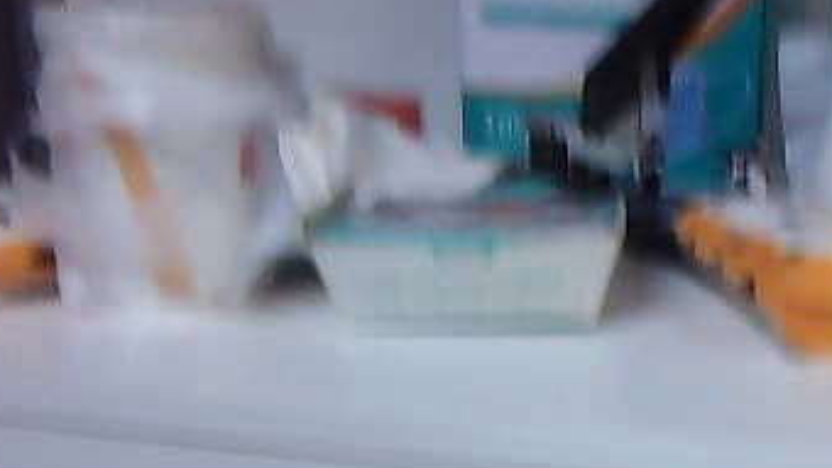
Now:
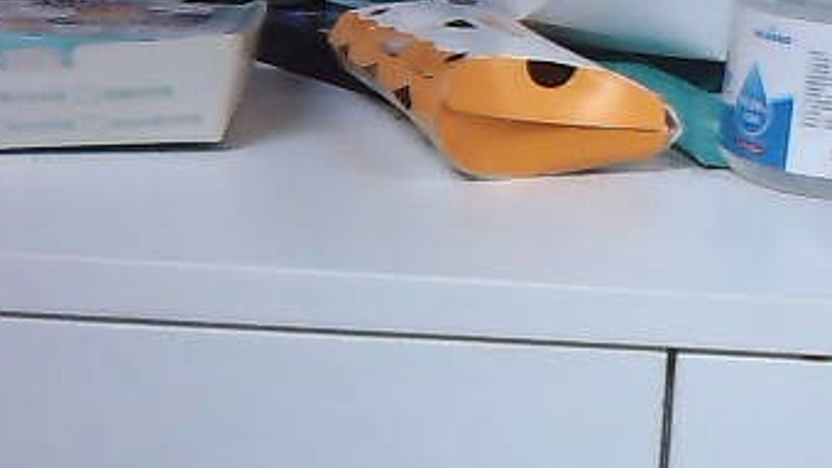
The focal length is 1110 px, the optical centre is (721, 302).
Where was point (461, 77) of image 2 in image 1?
[800, 278]
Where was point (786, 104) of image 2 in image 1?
out of view
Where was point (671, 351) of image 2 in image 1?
out of view
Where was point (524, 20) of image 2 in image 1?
out of view
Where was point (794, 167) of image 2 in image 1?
out of view
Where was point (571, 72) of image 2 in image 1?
out of view
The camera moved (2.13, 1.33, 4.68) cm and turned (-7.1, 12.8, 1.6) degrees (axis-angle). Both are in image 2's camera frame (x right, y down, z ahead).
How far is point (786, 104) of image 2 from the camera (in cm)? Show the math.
In image 1: out of view, so can't triangulate
Depth by eye ≈ 40.2 cm
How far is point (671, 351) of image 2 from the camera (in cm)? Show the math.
In image 1: out of view, so can't triangulate
Depth by eye ≈ 33.0 cm
